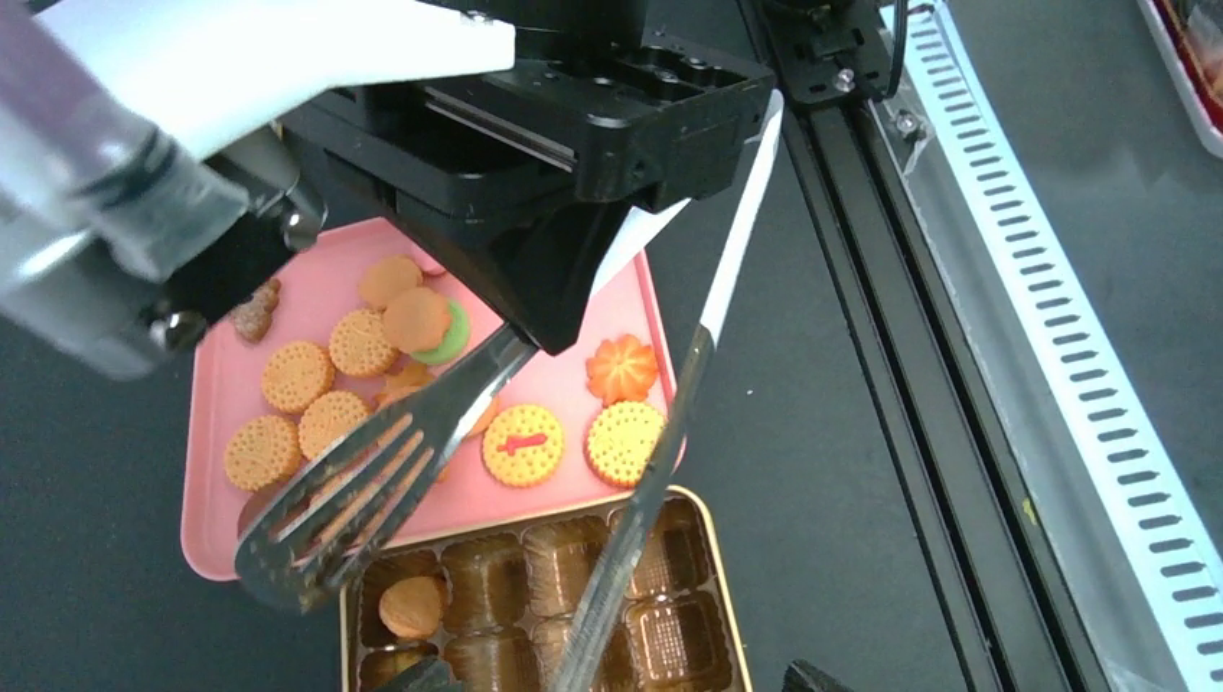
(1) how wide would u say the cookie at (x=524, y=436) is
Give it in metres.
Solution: Roughly 0.047 m.
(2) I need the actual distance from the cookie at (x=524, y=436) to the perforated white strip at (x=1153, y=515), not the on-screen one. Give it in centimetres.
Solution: Roughly 32.2 cm.
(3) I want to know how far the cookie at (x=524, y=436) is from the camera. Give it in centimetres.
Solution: Roughly 36.1 cm.
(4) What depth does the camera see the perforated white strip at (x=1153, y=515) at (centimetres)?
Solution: Roughly 30.3 cm.
